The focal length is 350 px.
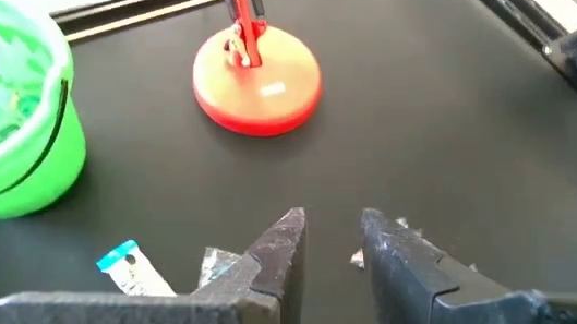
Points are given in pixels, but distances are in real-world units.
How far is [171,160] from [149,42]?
0.164 metres

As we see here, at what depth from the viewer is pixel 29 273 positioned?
30.7 cm

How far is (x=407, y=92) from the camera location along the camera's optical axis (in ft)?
1.511

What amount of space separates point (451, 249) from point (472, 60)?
0.969 ft

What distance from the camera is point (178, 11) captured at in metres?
0.464

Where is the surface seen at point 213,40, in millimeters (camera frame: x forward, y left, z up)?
(415, 87, 141)

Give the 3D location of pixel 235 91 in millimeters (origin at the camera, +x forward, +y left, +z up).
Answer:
(389, 58, 77)

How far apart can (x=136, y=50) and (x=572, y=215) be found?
1.850 ft

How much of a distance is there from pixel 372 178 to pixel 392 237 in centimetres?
32.3

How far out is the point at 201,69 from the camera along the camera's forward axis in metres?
0.395

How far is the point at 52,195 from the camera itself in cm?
31.4

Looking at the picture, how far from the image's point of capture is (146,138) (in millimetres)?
380

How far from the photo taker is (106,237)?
32.9 centimetres

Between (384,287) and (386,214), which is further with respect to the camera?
(386,214)

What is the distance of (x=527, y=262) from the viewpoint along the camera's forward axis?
37.7 centimetres

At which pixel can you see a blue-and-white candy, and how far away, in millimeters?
(128,270), 313 millimeters

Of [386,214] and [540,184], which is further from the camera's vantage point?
[540,184]

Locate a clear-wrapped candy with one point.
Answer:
(216, 263)

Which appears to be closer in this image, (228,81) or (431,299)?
(431,299)
